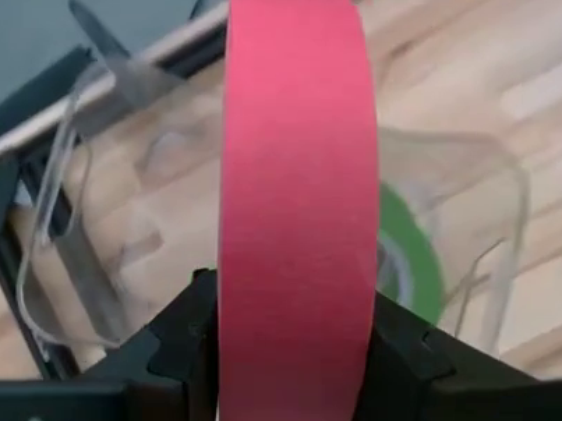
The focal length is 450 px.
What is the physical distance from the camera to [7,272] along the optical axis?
336mm

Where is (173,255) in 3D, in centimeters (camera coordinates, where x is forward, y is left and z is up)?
(34.8, 8.5, -3.6)

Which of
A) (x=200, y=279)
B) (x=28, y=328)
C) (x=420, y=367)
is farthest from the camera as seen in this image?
(x=28, y=328)

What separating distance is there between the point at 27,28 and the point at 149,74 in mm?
1230

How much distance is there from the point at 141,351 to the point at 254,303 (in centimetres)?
1.9

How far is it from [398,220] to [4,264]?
11.69 inches

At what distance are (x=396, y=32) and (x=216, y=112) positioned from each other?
150 mm

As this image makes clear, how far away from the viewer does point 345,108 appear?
3.03 inches

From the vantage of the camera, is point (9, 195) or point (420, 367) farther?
point (9, 195)

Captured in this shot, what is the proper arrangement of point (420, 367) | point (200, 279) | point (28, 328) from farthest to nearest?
1. point (28, 328)
2. point (200, 279)
3. point (420, 367)

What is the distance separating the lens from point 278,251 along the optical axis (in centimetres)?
7.3

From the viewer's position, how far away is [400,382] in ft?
0.225

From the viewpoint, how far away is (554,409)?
0.042 m

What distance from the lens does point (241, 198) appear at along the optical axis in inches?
2.87

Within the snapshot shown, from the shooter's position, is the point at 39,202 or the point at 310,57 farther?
the point at 39,202

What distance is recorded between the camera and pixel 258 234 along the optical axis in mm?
73

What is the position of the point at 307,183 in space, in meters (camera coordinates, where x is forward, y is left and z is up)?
(0.074, -0.004, 0.004)

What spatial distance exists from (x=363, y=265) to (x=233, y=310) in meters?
0.022

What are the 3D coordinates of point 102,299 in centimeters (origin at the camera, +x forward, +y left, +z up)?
(34.0, 14.0, -6.9)

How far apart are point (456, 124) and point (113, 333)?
11.94 inches

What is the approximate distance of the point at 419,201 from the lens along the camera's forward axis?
1.133 feet

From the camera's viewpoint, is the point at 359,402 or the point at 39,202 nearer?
the point at 359,402

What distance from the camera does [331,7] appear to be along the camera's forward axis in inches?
3.54
